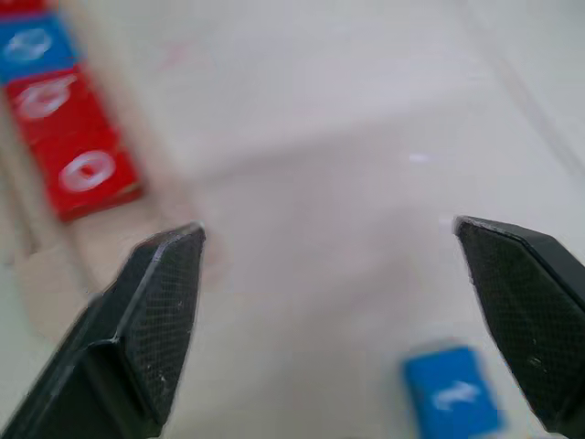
The distance from the camera to the spot at x=101, y=73 comes out to 6 in.
In this image, the depth of the spot at x=522, y=269 is roughly 3 in.
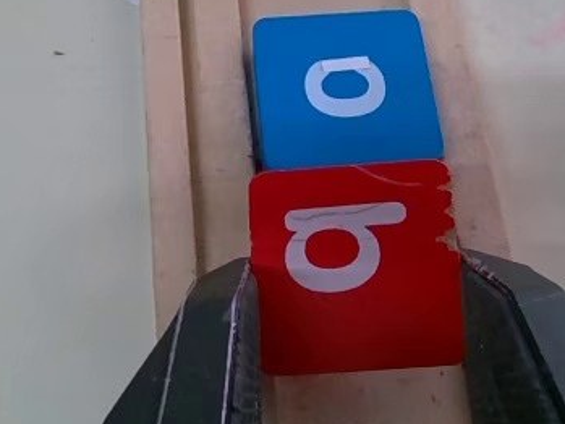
The distance from the camera to the spot at x=39, y=110 comes out to 5 in.
In this image, the depth of the spot at x=54, y=81 is roughly 5 in.
